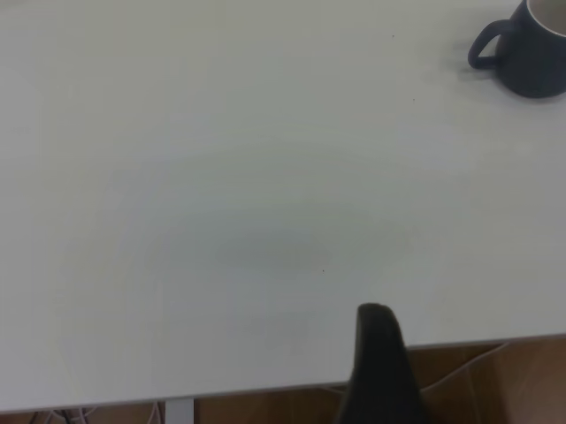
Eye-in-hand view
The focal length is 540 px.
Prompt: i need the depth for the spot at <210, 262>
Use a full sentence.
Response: The camera is separated from the spot at <210, 262> by 50 cm.

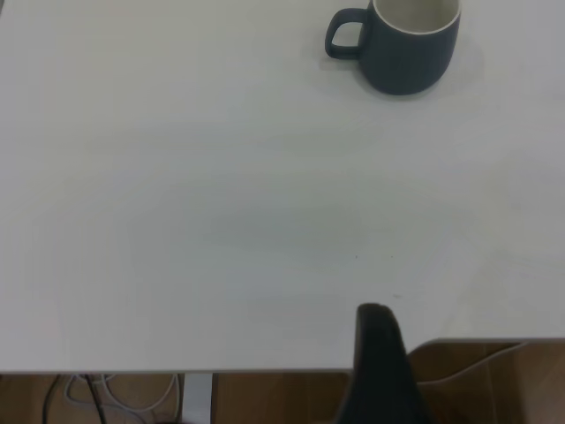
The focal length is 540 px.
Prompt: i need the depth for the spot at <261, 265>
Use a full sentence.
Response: The camera is separated from the spot at <261, 265> by 49 cm.

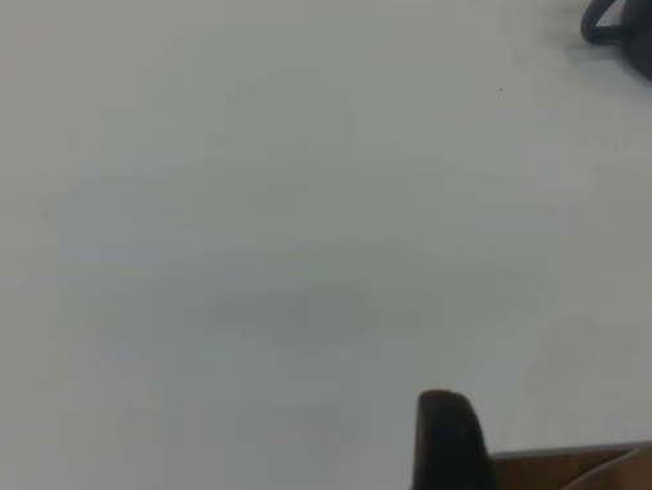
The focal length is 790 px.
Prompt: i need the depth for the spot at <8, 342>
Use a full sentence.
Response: The camera is separated from the spot at <8, 342> by 49 cm.

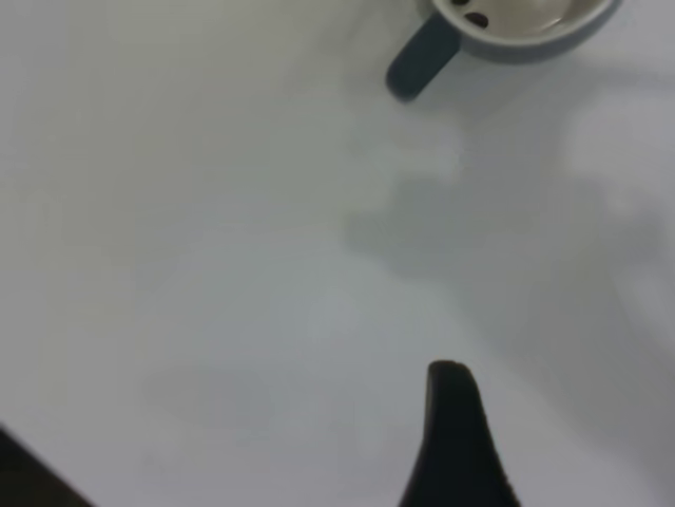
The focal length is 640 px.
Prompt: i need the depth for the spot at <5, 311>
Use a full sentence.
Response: The camera is separated from the spot at <5, 311> by 45 cm.

